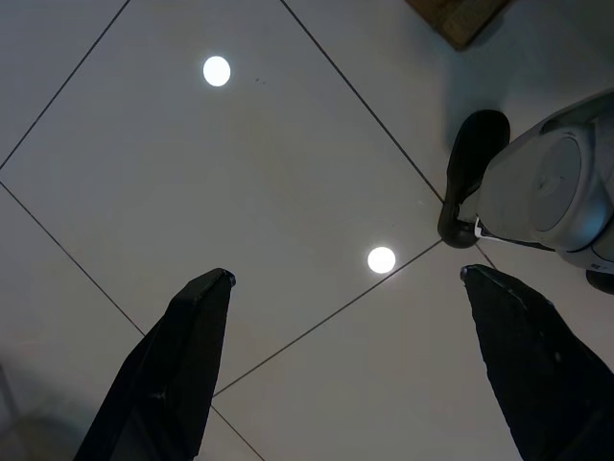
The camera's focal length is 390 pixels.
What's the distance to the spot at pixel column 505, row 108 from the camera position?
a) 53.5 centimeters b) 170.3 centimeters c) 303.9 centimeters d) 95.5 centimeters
a
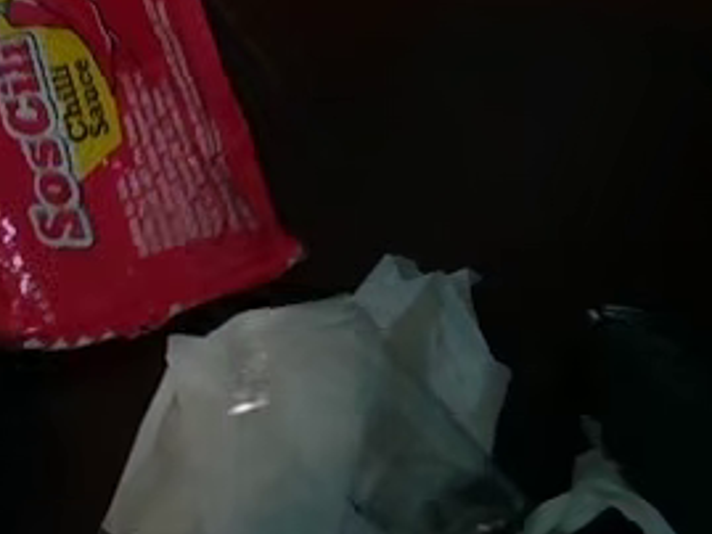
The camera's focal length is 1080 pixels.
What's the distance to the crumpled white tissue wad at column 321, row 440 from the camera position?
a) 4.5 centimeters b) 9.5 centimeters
b
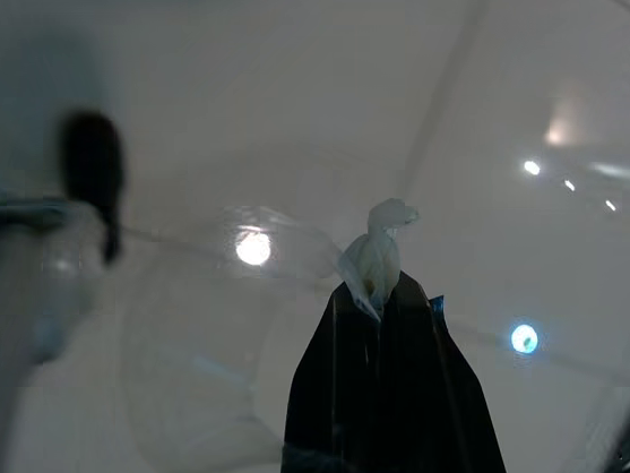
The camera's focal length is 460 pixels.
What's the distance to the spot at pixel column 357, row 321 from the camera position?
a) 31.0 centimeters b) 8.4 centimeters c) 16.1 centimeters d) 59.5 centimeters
b
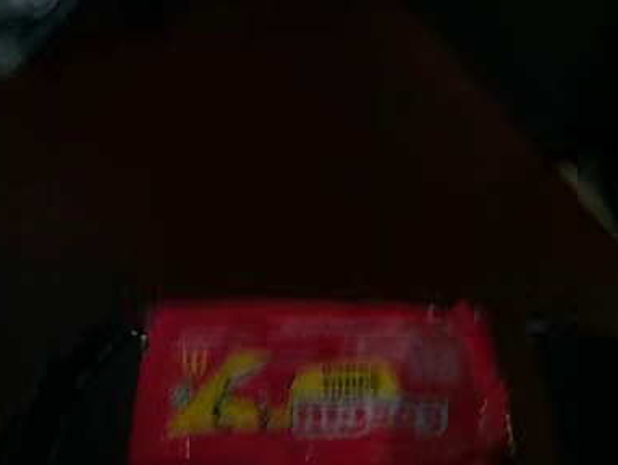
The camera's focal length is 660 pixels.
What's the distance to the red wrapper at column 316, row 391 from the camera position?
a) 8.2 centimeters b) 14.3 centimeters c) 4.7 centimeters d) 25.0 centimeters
b
